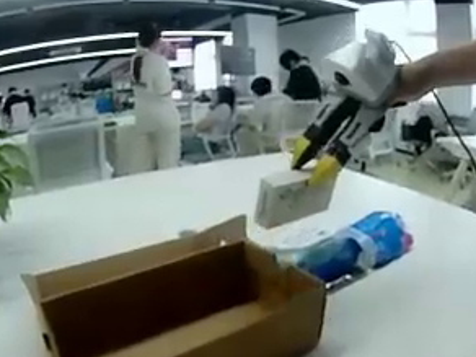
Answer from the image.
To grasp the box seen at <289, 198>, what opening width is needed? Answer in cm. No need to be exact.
6
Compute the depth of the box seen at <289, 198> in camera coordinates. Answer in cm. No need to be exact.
41
